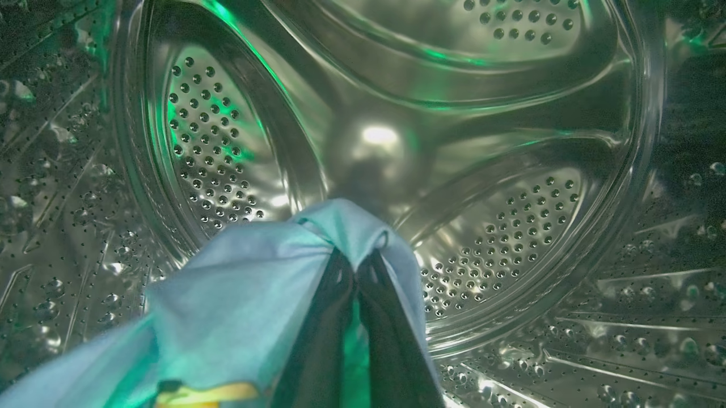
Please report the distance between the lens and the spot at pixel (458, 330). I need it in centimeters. 30.9 cm
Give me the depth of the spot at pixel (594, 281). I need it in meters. 0.255 m
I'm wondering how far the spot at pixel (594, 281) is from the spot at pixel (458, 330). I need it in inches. 5.6 in
